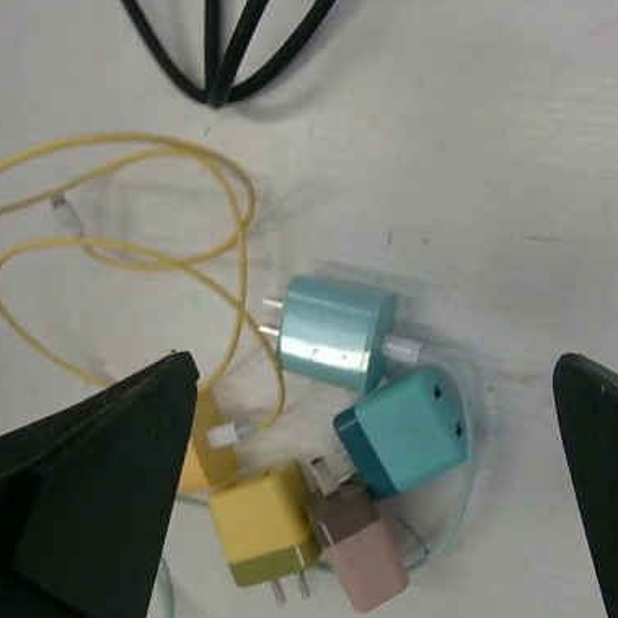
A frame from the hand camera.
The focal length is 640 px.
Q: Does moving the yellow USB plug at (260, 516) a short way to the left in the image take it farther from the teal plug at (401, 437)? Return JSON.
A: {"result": "yes"}
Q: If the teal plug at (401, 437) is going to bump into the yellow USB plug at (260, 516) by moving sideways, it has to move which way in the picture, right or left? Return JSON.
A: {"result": "left"}
